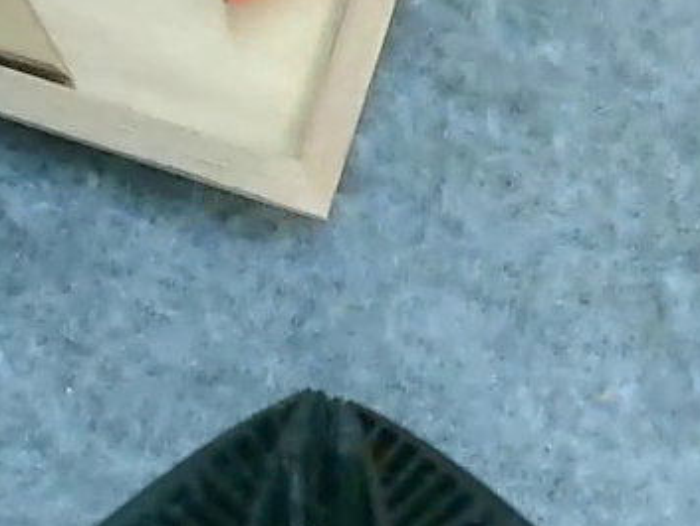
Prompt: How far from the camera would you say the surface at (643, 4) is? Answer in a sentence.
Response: Measured from the camera, the surface at (643, 4) is 20.8 cm away.

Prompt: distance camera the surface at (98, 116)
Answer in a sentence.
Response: The camera depth at the surface at (98, 116) is 19.2 cm.

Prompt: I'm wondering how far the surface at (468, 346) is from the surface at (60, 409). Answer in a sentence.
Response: The distance of the surface at (60, 409) from the surface at (468, 346) is about 9.0 cm.

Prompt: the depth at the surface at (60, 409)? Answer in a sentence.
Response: The distance from the camera to the surface at (60, 409) is 19.5 cm.

